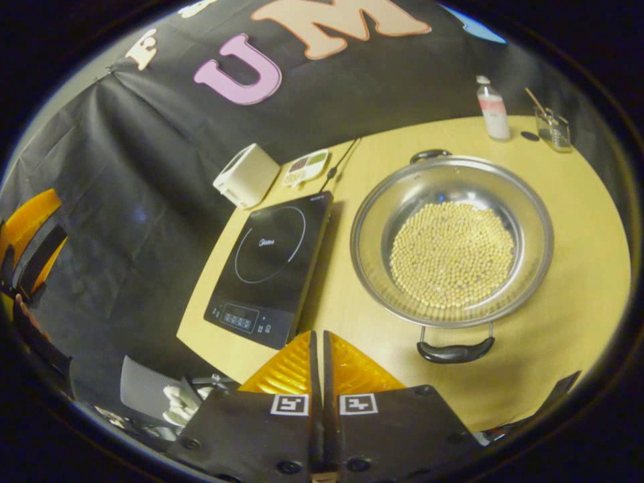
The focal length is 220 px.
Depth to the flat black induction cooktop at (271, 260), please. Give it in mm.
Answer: 393mm.
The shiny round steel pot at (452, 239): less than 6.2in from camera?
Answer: No.
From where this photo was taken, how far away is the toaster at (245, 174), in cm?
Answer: 61.5cm.
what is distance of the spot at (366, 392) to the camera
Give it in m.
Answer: 0.072m.
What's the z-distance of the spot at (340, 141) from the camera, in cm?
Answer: 63.7cm.
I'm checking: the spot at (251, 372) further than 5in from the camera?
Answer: Yes.
